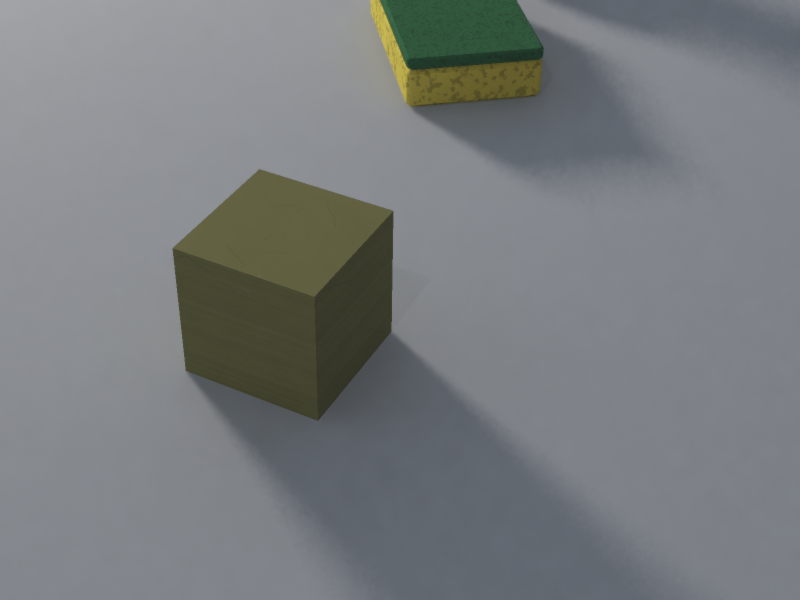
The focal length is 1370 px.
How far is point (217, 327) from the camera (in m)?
0.47
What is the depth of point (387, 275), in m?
0.48
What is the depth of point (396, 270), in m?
0.54
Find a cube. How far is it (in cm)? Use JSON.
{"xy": [285, 291], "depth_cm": 43.9}
